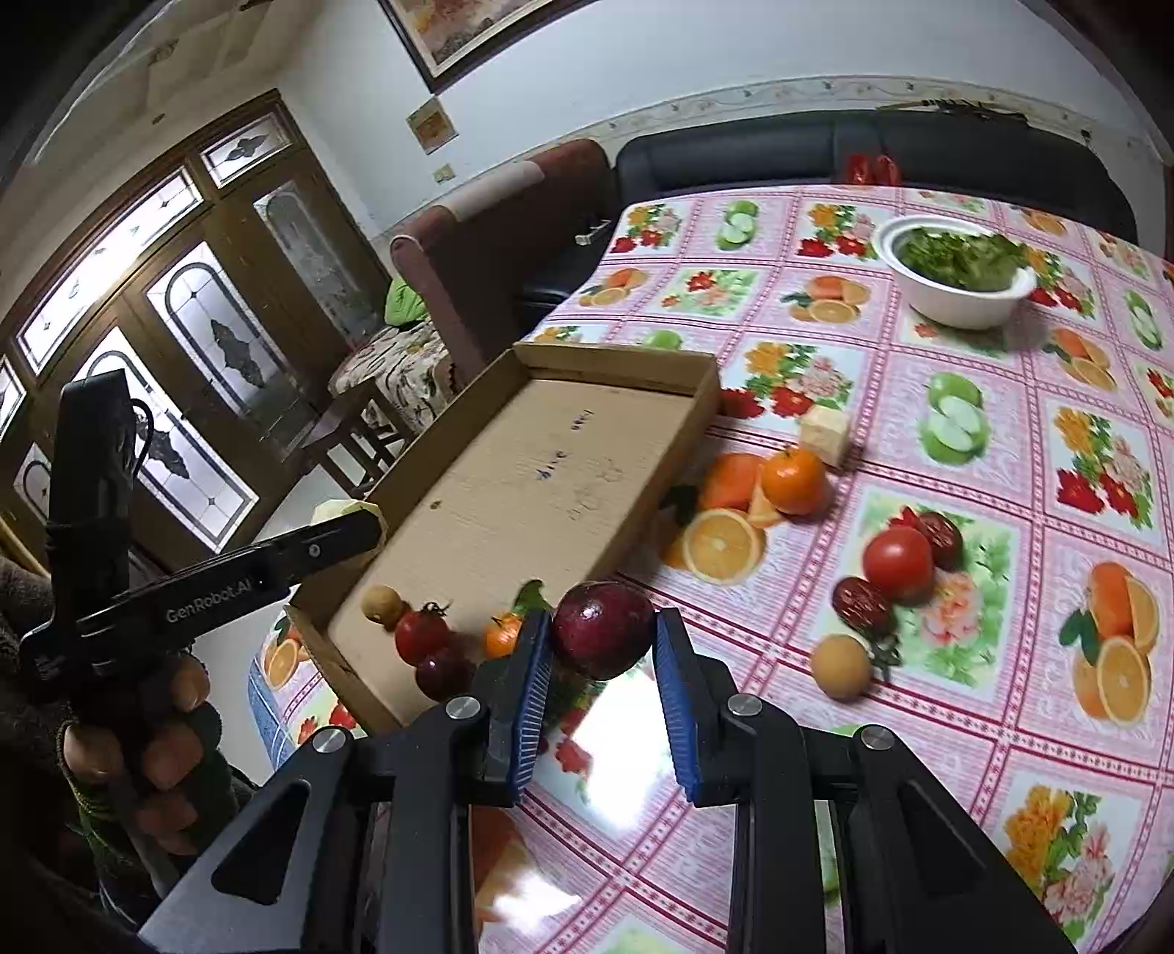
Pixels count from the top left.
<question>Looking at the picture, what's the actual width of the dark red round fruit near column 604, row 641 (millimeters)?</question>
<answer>27 millimeters</answer>
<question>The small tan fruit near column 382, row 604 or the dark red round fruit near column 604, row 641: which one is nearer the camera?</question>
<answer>the dark red round fruit</answer>
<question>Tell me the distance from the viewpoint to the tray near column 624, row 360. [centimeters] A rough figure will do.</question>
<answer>33 centimeters</answer>
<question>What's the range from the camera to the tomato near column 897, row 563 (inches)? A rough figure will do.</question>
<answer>6 inches</answer>
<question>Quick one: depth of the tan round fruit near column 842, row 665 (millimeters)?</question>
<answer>155 millimeters</answer>
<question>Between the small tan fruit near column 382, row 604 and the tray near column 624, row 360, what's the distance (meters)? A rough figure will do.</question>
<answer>0.25 meters</answer>
